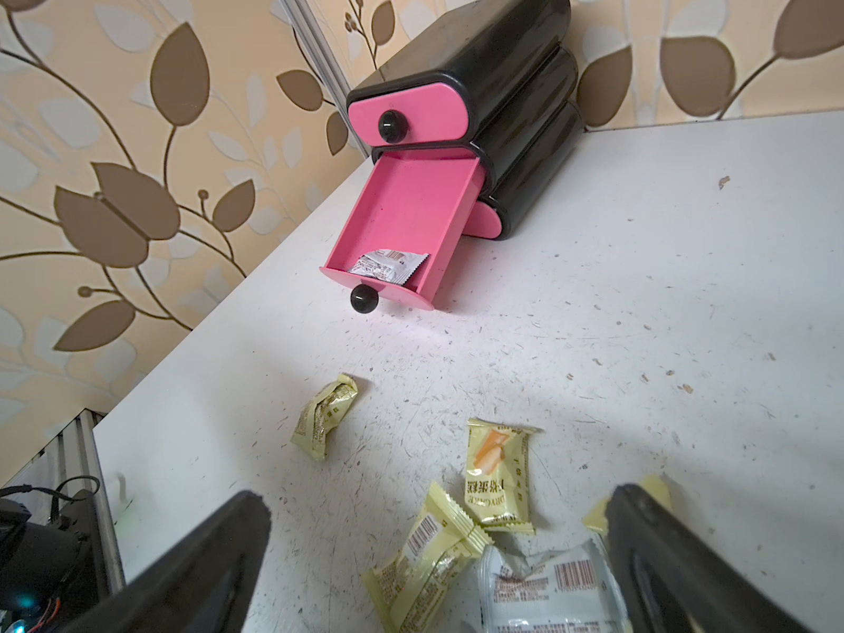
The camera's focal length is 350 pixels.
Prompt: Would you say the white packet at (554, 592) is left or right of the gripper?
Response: right

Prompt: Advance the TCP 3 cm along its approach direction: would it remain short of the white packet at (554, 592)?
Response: yes

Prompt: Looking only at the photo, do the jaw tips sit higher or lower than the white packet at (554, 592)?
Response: higher

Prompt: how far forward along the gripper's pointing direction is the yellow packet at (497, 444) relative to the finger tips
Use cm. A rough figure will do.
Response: 13 cm

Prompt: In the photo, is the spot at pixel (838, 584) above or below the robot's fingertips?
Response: below

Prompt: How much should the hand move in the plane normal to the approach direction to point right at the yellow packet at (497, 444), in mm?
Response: right by 48 mm, down by 106 mm

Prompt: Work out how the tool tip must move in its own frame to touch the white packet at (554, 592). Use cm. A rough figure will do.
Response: right by 7 cm, down by 13 cm, forward by 5 cm

